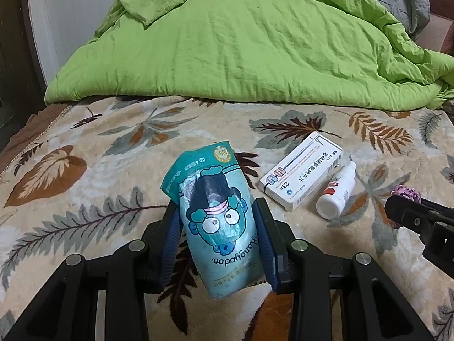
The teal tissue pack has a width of 4 centimetres.
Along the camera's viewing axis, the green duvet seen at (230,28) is 44 centimetres out.
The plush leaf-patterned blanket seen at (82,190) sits 25 centimetres from the camera.
